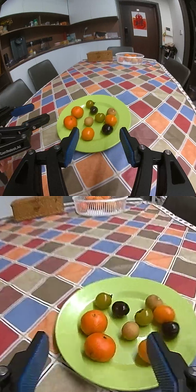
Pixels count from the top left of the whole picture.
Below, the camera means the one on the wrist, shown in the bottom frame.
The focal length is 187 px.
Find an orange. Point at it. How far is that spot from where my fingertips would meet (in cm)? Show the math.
Where the fingertips would meet: pixel (97, 335), depth ≈ 13.1 cm
Orange: pixel (99, 347), depth ≈ 22.3 cm
Forward = object depth − fingertip depth = 22.3 − 13.1 = 9.2 cm
Right of the fingertips ≈ 0.3 cm
Down from the fingertips ≈ 4.0 cm
Distance = √(forward² + right² + down²) = √(9.2² + 0.3² + 4.0²) = 10.0 cm
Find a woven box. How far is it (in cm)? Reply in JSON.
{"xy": [37, 205], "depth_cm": 79.8}
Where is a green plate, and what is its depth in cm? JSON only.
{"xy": [187, 323], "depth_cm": 26.5}
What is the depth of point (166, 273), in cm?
40.5
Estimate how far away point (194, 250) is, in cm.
49.4
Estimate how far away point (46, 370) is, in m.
0.234
